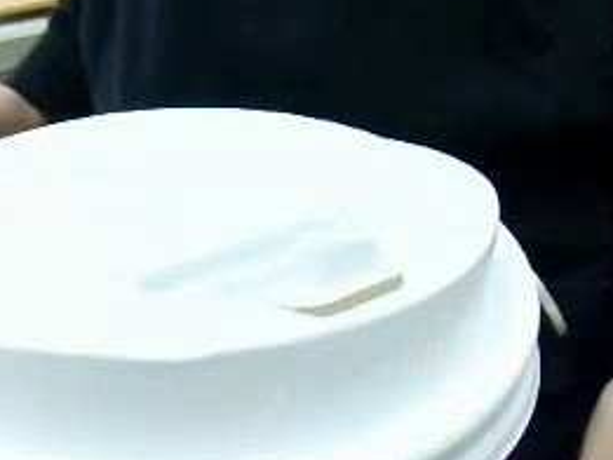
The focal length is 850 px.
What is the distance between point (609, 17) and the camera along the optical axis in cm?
33.1

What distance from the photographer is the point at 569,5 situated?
33.1cm

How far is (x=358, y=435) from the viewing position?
2.87 inches

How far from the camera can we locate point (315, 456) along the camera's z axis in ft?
0.232

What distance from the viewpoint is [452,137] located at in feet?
1.111
